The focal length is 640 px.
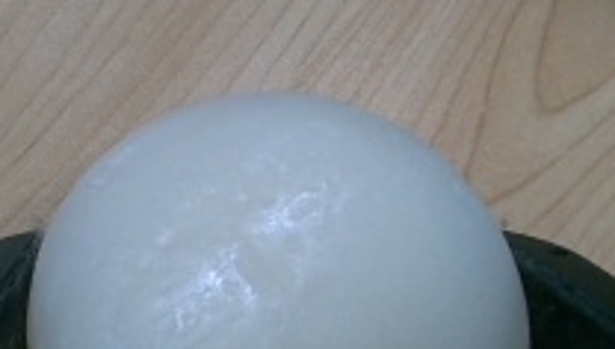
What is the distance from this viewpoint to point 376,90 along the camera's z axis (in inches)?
5.52

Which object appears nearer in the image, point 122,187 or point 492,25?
point 122,187

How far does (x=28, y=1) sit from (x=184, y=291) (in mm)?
101

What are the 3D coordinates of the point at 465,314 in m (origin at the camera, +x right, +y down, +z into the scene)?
(0.017, 0.016, 0.075)

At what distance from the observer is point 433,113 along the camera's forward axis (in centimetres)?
13.9

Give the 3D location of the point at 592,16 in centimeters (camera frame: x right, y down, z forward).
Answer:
(6.2, -3.4, 15.8)

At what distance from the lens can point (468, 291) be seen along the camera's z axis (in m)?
0.076

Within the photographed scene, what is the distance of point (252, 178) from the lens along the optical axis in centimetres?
7.5

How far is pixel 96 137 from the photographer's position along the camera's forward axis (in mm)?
125

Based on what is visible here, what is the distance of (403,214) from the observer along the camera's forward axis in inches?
3.03

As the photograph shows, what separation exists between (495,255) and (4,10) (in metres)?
0.115

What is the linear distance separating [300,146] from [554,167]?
2.98 inches

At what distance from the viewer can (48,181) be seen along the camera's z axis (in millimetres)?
119

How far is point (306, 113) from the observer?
0.276 ft

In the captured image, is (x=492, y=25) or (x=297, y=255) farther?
(x=492, y=25)

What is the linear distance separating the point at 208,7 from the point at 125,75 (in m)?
0.026

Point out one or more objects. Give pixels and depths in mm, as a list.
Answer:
- smooth white ball (279,338): 67 mm

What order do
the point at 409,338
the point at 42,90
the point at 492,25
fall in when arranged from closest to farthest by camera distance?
the point at 409,338
the point at 42,90
the point at 492,25
